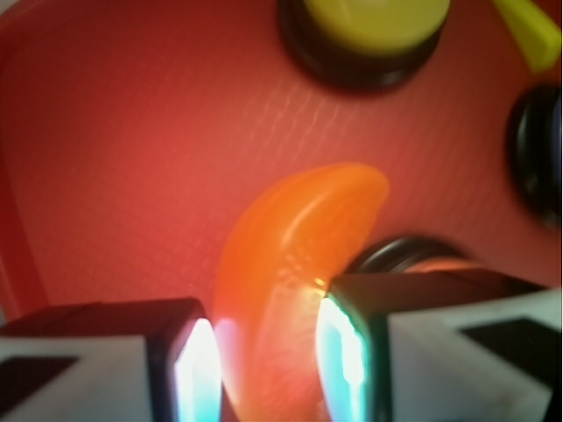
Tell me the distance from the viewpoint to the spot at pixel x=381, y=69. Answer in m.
As far as I can tell, the spot at pixel x=381, y=69 is 0.138 m from the camera.
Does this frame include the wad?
No.
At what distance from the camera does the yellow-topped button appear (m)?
The depth of the yellow-topped button is 0.121 m.
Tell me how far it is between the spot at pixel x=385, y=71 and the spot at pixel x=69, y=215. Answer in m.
The actual distance between the spot at pixel x=385, y=71 and the spot at pixel x=69, y=215 is close to 0.181 m.
